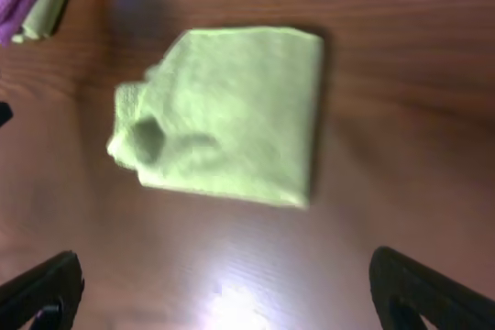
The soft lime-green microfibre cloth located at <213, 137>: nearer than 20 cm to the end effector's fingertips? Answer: yes
